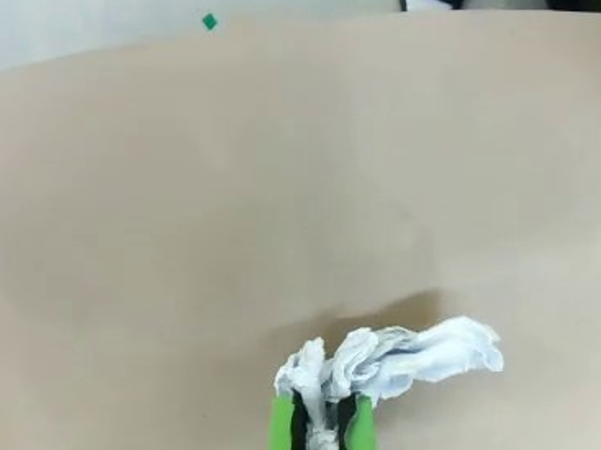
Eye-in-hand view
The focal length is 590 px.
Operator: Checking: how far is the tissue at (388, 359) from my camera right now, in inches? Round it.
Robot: approx. 6 in
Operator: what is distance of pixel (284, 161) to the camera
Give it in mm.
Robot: approx. 150 mm
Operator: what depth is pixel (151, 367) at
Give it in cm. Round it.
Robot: approx. 16 cm
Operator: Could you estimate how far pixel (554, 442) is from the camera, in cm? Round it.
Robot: approx. 17 cm
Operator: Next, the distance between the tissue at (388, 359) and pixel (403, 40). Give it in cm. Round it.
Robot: approx. 8 cm
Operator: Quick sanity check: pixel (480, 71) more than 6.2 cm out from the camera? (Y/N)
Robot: Y
